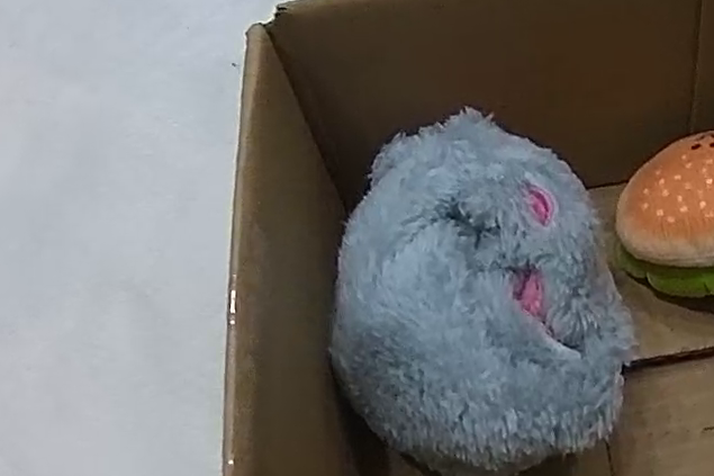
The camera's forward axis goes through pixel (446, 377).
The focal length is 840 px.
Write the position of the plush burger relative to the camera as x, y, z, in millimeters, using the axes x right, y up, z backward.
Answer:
(77, 39, -217)
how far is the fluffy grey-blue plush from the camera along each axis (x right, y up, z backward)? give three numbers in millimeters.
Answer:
(10, 12, -192)
